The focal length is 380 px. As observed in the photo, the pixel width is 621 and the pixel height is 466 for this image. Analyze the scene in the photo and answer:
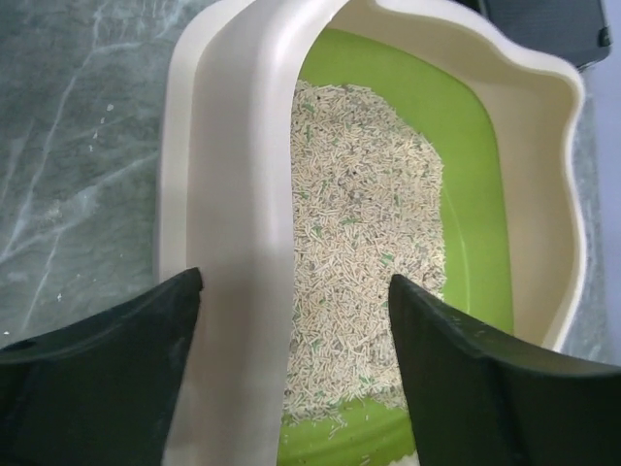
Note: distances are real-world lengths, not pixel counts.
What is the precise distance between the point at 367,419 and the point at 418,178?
21.9cm

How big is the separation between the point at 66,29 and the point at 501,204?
0.340 meters

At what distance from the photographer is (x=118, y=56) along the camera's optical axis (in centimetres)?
24.2

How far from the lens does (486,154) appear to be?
0.340 meters

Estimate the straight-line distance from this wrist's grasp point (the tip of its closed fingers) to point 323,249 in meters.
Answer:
0.152

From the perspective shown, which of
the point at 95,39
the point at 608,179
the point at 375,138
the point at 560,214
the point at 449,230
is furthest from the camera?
the point at 608,179

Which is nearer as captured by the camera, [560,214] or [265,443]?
[265,443]

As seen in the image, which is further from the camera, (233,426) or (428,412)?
(233,426)

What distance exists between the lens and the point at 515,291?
311 mm

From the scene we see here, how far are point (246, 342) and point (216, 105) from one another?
3.81 inches

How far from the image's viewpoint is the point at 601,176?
24.77 inches

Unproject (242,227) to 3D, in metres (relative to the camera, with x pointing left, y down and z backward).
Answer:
(0.025, -0.003, -0.140)

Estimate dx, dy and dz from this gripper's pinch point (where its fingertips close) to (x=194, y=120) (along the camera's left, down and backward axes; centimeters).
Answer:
(4.7, -7.1, -2.6)

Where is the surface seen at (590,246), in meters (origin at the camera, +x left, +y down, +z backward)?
(-0.434, 0.016, -0.579)

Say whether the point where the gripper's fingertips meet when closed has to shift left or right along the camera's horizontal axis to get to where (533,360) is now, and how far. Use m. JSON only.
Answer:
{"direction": "right", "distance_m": 0.046}

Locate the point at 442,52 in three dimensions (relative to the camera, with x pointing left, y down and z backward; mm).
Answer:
(-88, -120, -248)

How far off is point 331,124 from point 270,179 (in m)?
0.187

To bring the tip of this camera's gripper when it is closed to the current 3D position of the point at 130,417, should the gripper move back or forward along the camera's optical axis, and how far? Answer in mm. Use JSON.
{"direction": "back", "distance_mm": 57}

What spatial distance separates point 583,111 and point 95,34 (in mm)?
679

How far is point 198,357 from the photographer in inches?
6.48

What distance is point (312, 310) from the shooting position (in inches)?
11.58

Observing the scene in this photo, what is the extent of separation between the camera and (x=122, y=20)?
24.5cm

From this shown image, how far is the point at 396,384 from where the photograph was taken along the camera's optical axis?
1.111 ft

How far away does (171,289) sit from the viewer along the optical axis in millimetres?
121

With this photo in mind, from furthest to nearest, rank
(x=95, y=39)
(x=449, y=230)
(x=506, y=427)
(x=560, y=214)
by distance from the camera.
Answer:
(x=449, y=230)
(x=560, y=214)
(x=95, y=39)
(x=506, y=427)

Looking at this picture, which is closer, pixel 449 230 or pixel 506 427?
pixel 506 427

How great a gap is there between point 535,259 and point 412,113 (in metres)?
0.159
